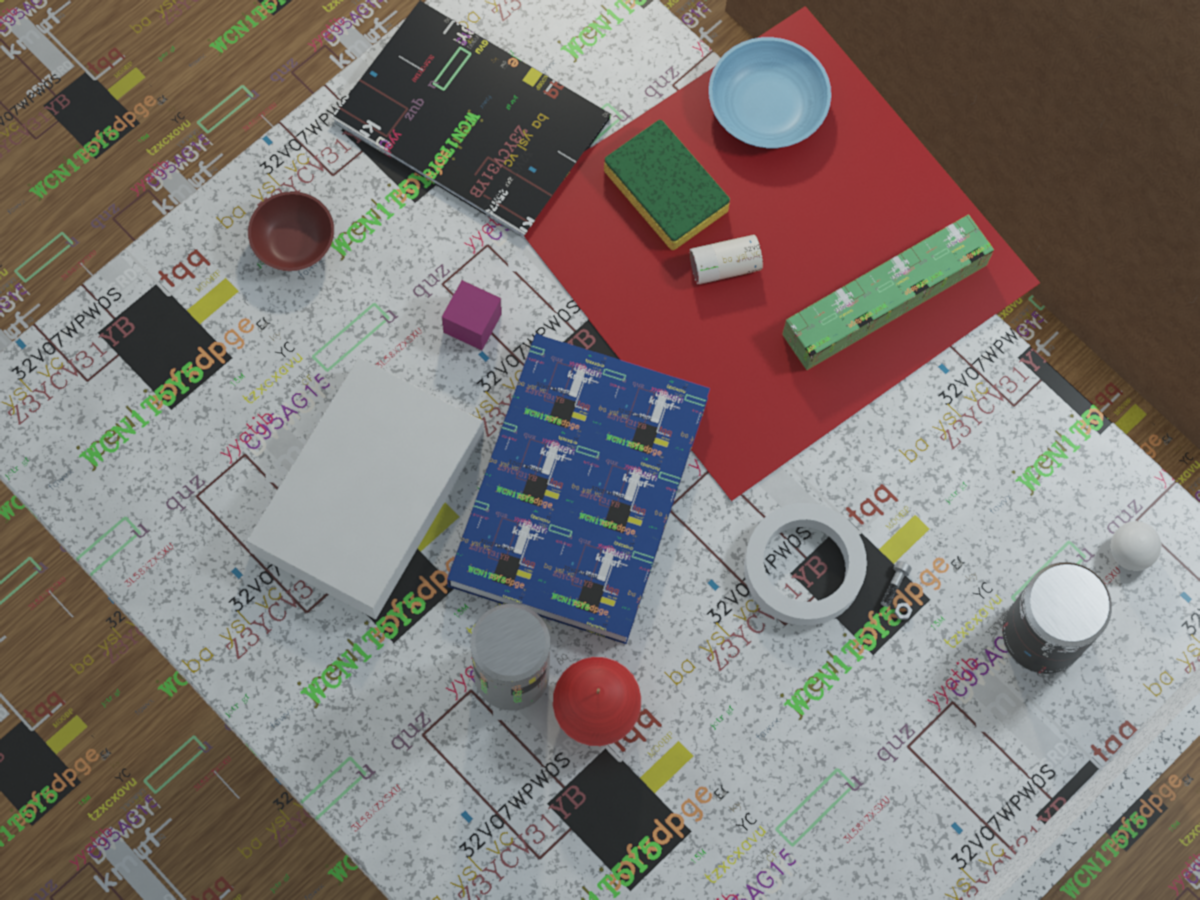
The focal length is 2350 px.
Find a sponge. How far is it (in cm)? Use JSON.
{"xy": [666, 184], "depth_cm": 217.5}
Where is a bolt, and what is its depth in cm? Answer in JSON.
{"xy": [896, 581], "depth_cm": 207.7}
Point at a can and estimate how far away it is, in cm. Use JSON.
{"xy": [511, 656], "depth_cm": 193.4}
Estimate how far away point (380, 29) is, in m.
2.957
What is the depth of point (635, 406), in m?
2.105
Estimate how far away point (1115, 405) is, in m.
2.823
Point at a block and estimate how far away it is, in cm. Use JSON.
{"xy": [471, 315], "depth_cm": 211.5}
